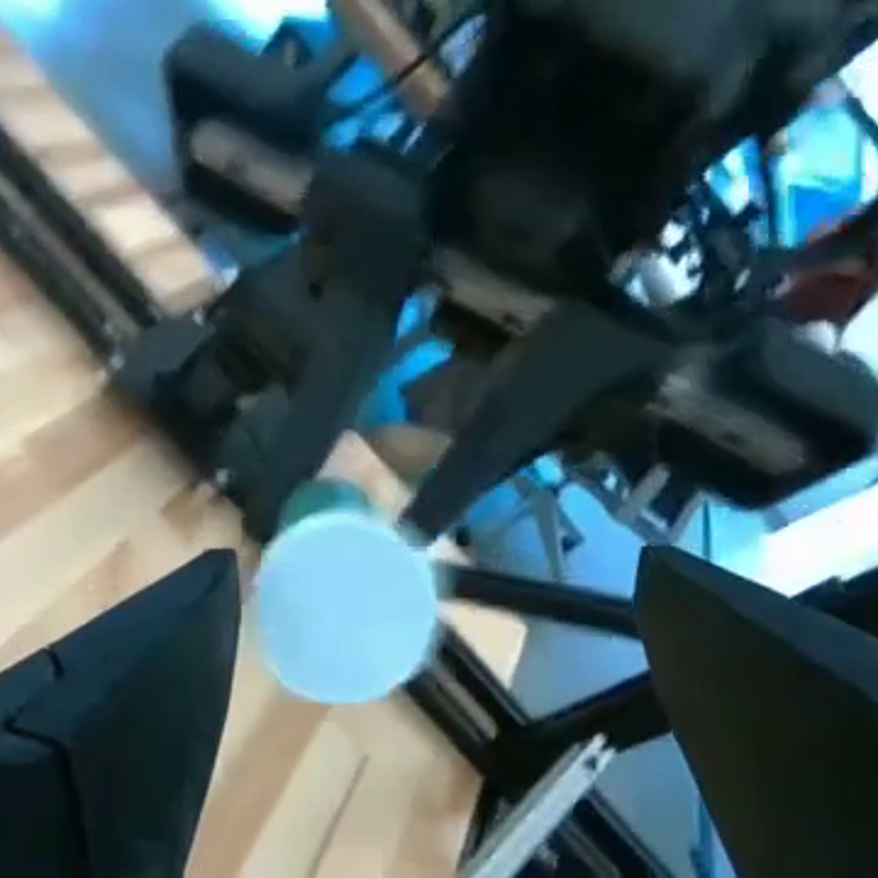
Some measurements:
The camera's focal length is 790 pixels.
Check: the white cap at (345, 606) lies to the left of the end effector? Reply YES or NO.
YES
